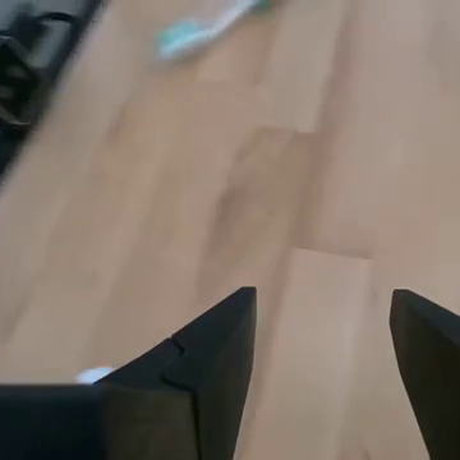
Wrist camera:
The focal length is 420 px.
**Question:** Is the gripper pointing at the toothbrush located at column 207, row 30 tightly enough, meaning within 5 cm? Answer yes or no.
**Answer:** No

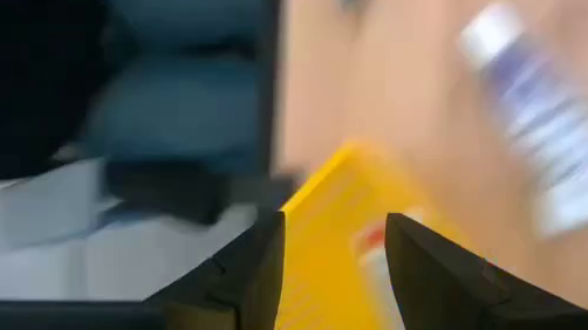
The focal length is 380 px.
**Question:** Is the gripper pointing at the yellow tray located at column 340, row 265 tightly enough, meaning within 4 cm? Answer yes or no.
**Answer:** No

